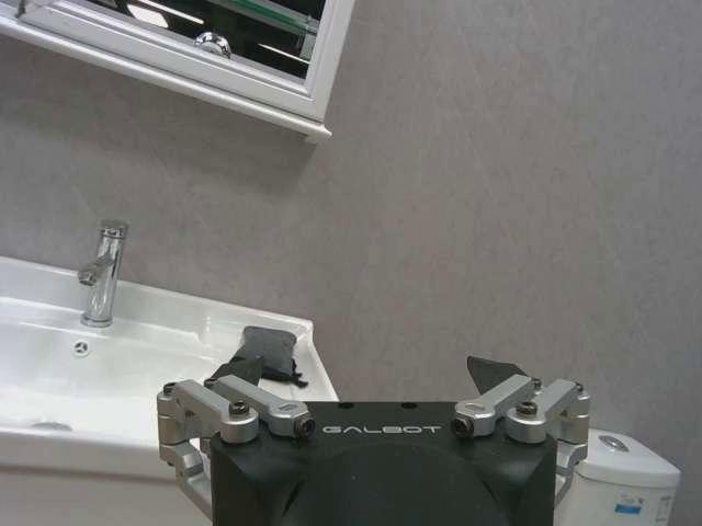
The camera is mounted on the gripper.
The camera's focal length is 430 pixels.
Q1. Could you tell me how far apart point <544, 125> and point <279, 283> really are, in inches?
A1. 28.2 inches

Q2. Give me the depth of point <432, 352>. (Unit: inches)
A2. 39.8 inches

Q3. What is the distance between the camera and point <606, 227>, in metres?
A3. 1.075 metres

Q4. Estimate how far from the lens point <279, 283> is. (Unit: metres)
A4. 0.897 metres

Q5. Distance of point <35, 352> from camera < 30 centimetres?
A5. No

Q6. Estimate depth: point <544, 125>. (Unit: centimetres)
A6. 98.7 centimetres

